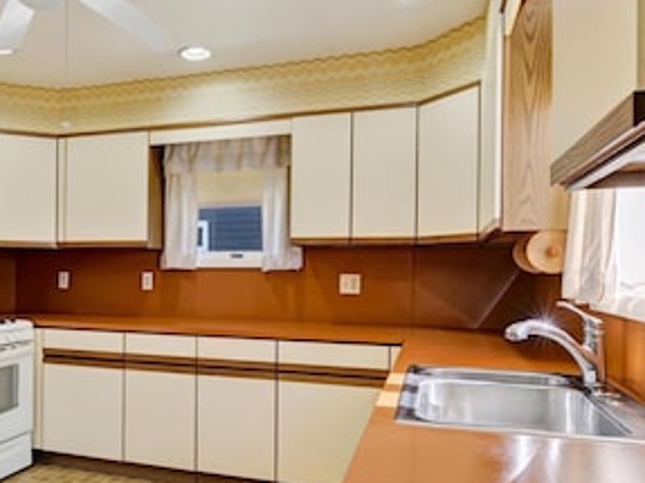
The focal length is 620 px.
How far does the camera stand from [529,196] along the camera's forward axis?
6.65 ft

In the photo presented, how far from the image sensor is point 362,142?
3346mm

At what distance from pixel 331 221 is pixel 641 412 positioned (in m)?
1.96

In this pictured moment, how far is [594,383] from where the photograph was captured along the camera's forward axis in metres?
1.93

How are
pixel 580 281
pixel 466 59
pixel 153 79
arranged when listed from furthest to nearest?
pixel 153 79
pixel 466 59
pixel 580 281

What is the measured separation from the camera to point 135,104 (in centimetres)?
367

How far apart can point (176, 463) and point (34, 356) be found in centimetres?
104

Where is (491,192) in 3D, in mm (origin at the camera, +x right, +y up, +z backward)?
(606, 180, -2518)

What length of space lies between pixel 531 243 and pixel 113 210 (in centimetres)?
234

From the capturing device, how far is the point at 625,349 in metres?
1.91

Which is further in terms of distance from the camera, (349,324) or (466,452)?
(349,324)

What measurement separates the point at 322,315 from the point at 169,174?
128 centimetres

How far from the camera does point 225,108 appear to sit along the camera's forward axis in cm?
356

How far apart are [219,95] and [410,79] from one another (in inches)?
41.3

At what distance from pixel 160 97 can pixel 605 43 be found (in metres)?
3.27

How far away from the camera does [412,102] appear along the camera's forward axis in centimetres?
331

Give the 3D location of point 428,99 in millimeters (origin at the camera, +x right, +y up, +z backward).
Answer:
(485, 691, -3254)

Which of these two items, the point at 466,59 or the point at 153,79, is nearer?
the point at 466,59

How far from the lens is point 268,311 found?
3.74 m

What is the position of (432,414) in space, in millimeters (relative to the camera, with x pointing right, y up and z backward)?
(269, -449, -1666)

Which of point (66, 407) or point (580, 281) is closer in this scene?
point (580, 281)

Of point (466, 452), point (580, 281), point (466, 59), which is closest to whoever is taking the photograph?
point (466, 452)

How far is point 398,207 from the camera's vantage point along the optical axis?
3277mm
